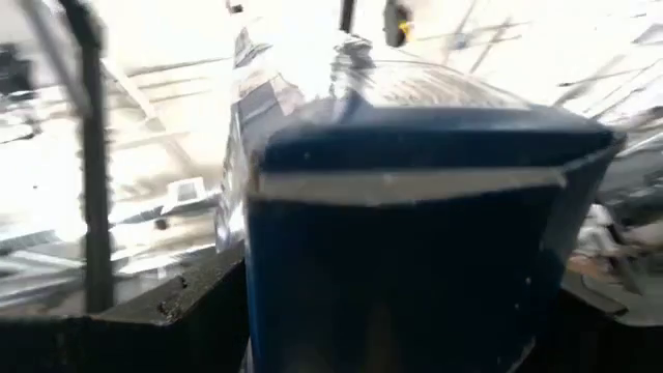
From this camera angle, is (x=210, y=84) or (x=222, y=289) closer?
(x=222, y=289)

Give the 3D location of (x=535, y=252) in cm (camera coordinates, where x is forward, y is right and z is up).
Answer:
(6.1, 3.7, -1.2)

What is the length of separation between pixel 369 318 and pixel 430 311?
0.48 inches

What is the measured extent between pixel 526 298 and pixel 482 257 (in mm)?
15

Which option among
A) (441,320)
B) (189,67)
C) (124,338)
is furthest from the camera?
(189,67)

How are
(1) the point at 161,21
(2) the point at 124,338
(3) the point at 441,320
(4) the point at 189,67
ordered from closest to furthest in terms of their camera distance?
1. (2) the point at 124,338
2. (3) the point at 441,320
3. (1) the point at 161,21
4. (4) the point at 189,67

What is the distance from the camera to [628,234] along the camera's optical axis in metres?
2.997

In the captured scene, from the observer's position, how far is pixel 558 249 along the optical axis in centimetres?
6.3

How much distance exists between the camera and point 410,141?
2.24 inches

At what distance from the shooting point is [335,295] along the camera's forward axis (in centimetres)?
6.5

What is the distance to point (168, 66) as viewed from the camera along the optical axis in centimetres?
241.4

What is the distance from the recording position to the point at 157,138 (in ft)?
9.972

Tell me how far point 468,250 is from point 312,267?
2.9cm

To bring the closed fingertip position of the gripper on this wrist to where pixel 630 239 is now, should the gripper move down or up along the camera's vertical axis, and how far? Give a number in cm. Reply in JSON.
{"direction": "down", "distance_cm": 43.3}

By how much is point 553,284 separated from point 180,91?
9.905 ft

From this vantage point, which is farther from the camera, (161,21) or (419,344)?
(161,21)

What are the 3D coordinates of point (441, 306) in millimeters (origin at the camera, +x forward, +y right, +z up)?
(65, 21, -23)

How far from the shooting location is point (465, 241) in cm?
6.0

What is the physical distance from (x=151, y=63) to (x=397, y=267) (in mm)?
2787

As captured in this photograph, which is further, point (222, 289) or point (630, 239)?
point (630, 239)

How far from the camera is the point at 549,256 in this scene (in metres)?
0.063

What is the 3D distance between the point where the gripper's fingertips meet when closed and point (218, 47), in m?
2.612

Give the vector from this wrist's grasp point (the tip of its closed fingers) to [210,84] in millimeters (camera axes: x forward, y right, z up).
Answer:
(2584, -996, 865)

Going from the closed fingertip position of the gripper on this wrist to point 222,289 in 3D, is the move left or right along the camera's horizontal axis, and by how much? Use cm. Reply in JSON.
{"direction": "left", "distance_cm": 3.4}

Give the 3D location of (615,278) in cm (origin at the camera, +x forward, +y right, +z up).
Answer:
(289.7, 248.5, -78.1)

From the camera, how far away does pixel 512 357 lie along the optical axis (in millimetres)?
70
